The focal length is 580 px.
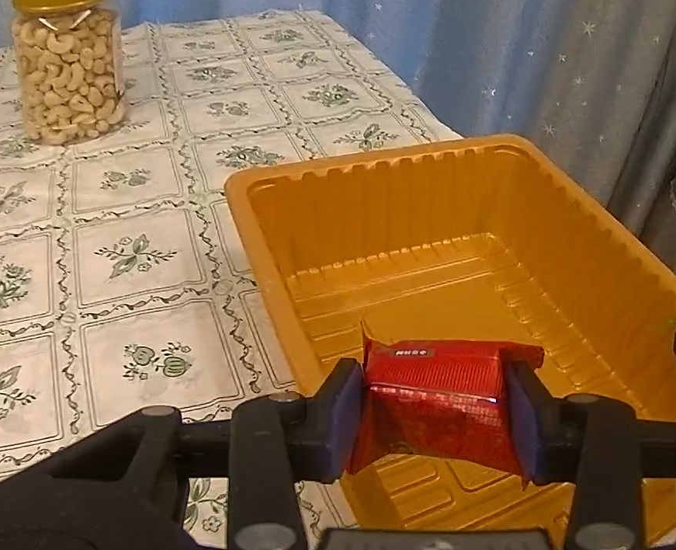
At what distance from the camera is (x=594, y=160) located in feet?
4.037

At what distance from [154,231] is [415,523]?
25.3 cm

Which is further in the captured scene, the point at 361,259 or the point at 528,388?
the point at 361,259

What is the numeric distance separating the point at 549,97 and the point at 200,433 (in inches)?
49.05

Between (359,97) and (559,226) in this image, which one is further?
(359,97)

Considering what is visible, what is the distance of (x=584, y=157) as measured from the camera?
1.238 m

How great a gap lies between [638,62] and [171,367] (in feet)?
3.751

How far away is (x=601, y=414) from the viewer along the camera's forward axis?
91 millimetres

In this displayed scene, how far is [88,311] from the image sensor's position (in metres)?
0.330

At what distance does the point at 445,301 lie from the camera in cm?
35.8

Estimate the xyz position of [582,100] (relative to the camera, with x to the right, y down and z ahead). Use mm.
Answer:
(532, -384, 1158)

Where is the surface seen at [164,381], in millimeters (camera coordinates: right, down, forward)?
(-94, 57, 300)

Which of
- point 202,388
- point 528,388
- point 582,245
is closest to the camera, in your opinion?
point 528,388

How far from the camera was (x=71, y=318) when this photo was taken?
32.4cm

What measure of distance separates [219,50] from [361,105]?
20.4 centimetres

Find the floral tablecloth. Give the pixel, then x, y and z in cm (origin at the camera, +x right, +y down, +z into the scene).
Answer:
(64, 246), at (-18.8, -1.6, 36.5)

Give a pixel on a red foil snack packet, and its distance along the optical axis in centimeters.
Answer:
(436, 402), 13.2 centimeters

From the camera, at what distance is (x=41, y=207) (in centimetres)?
39.2

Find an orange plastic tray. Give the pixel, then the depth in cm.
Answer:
(374,176), 35.5 cm

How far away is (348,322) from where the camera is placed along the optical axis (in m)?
0.340
